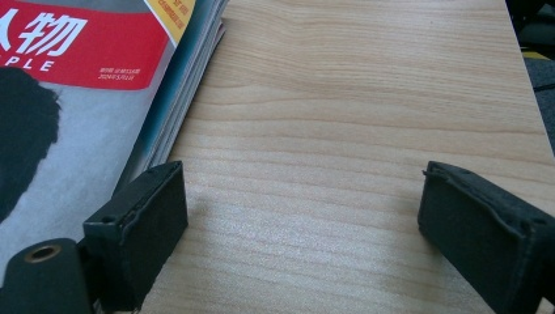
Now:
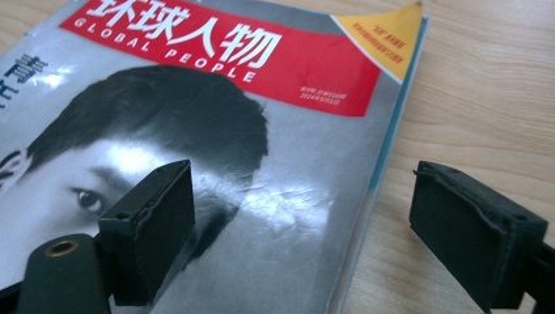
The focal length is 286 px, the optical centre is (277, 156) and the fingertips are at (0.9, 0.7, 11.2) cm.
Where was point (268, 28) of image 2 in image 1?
[74, 13]
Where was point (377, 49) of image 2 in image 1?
[172, 19]
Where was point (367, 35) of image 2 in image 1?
[167, 8]
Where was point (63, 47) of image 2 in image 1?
out of view
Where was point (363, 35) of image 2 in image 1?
[164, 9]
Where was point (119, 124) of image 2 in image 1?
out of view
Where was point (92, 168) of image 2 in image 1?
out of view
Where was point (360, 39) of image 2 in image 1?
[161, 13]
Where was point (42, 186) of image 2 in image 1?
out of view
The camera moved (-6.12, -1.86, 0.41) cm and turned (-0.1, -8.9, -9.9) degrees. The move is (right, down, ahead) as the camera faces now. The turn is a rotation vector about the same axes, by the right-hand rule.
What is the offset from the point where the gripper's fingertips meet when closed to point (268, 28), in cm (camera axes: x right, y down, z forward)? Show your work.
Same point in image 1: (74, 13)
Lens distortion: small
With the camera's turn undone = (74, 13) rotated by (0.1, 8.9, 9.9) degrees = (159, -2)
Shift in x = 159 − 268 = -109 px
Pixels from centre = 159 − 277 = -118 px
Depth = (focal length × move right − pixels from centre × move ahead) / shift = (286 × (-6.12) − (-118) × 0.41) / (-109) = (-1750.32 − (-48.38)) / (-109) = -1701.94 / (-109) = 15.6 cm
Right of the camera = (x − centre x) × depth / focal length = (268 − 277) × 15.6 / 286 = -0.5 cm
Down from the camera = (y − centre y) × depth / focal length = (28 − 156) × 15.6 / 286 = -7.0 cm
From the fingertips = (right, down, depth) − fingertips = (-0.5, -7.0, 15.6) − (0.9, 0.7, 11.2) = (-1.4, -7.7, 4.4) cm
If I closed now, would that point be between the fingertips? no
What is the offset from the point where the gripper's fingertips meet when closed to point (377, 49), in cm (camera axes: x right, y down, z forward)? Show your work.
Same point in image 1: (172, 19)
Lens distortion: small
With the camera's turn undone = (172, 19) rotated by (0.1, 8.9, 9.9) degrees = (244, 12)
Shift in x = 244 − 377 = -133 px
Pixels from centre = 244 − 277 = -33 px
Depth = (focal length × move right − pixels from centre × move ahead) / shift = (286 × (-6.12) − (-33) × 0.41) / (-133) = (-1750.32 − (-13.53)) / (-133) = -1736.79 / (-133) = 13.1 cm
Right of the camera = (x − centre x) × depth / focal length = (377 − 277) × 13.1 / 286 = 4.6 cm
Down from the camera = (y − centre y) × depth / focal length = (49 − 156) × 13.1 / 286 = -4.9 cm
From the fingertips = (right, down, depth) − fingertips = (4.6, -4.9, 13.1) − (0.9, 0.7, 11.2) = (3.7, -5.6, 1.9) cm
If I closed now, would that point be between the fingertips? no
